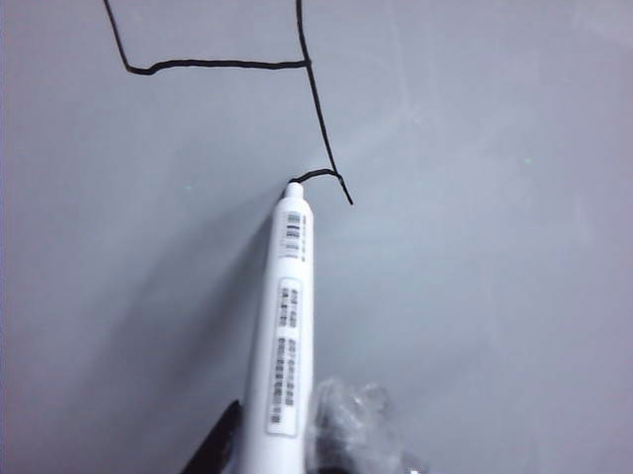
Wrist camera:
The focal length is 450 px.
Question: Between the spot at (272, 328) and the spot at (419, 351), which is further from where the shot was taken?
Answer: spot at (419, 351)

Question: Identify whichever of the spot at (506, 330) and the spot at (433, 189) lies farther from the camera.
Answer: spot at (506, 330)

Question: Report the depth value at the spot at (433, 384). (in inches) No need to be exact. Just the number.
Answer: 9

